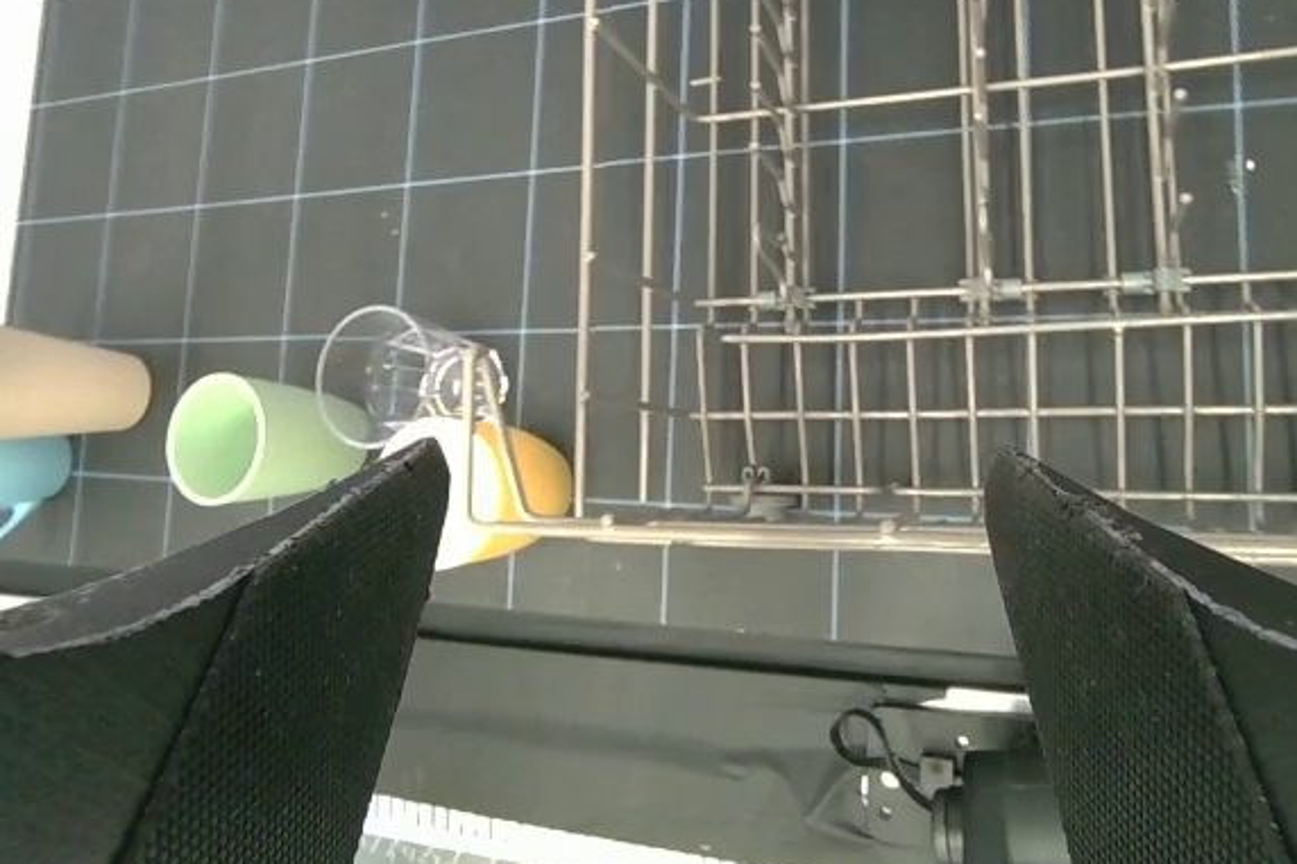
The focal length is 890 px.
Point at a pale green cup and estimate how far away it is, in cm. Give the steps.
Pixel: (243, 438)
Opposite edges: (255, 379), (271, 498)
Apparent size = √((271 - 255)² + (498 - 379)²) = 120 px
Actual size ≈ 7.4 cm
Depth = focal length × actual size / apparent size = 890 × 7.4 / 120 = 54.9 cm
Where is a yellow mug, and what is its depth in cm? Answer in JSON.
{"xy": [547, 484], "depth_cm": 51.8}
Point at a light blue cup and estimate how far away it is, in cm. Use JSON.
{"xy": [32, 463], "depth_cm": 68.9}
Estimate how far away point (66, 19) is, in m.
0.790
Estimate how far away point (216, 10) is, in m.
0.725
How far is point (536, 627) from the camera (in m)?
0.565
